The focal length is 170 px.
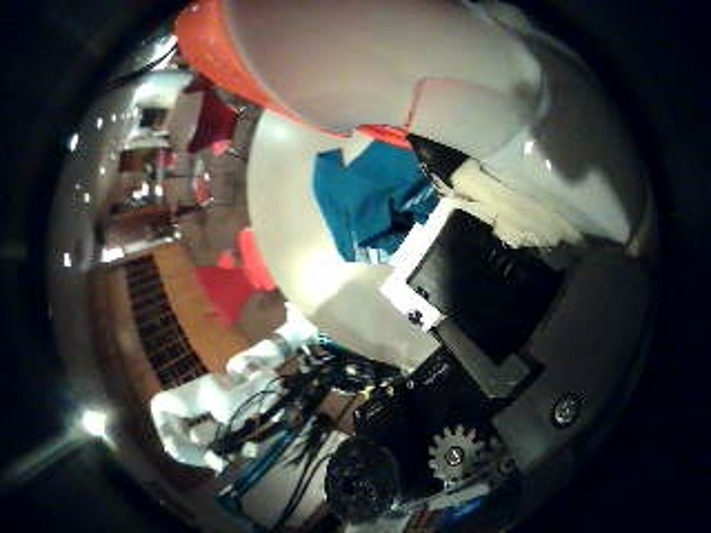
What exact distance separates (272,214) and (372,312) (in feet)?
1.26

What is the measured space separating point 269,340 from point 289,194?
444mm

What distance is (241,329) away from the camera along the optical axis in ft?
8.39

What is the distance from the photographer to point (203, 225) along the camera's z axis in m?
2.29

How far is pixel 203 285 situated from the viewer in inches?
35.31

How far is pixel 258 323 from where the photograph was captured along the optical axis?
2161 mm

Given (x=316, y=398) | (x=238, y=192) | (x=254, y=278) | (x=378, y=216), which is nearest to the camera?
(x=378, y=216)

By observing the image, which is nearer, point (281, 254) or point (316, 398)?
point (281, 254)

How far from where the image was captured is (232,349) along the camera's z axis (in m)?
2.30

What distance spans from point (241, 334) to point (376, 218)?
3.46 metres

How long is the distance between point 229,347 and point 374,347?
3.13 meters

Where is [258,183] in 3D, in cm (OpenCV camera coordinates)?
(-28.6, -24.1, 44.4)

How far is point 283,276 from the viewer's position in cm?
49.3

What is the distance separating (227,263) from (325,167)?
4.464ft

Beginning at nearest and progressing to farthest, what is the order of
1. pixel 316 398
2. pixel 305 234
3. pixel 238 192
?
pixel 305 234 → pixel 316 398 → pixel 238 192

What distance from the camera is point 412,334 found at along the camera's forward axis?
372mm

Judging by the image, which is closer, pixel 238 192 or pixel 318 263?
pixel 318 263

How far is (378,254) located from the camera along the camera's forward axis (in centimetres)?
31.8

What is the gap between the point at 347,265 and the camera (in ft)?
1.28

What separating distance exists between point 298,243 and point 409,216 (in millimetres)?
290

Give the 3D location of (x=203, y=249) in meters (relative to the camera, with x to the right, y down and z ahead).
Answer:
(-2.771, -0.233, 2.474)

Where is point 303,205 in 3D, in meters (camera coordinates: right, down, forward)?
(-0.122, -0.140, 0.395)

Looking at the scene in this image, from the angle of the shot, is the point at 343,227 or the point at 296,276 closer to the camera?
the point at 343,227
